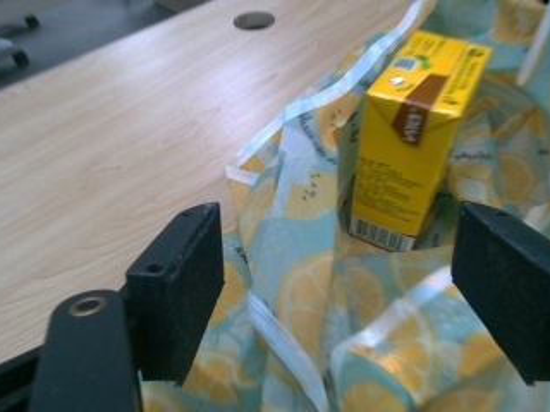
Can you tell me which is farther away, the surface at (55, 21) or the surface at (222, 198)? That would be the surface at (55, 21).
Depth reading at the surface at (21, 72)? The depth is 151.9 centimetres.
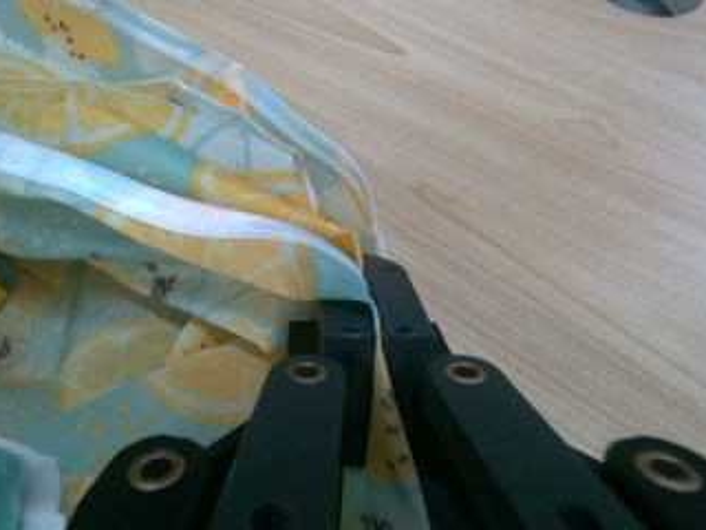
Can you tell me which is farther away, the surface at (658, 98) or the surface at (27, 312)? That would be the surface at (658, 98).
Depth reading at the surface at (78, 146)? The depth is 11.5 centimetres.
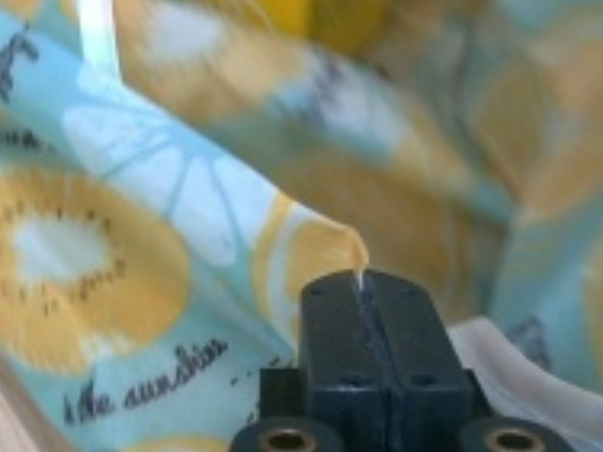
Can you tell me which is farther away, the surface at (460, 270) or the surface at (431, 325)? That would be the surface at (460, 270).
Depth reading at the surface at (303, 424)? The depth is 7.3 centimetres.
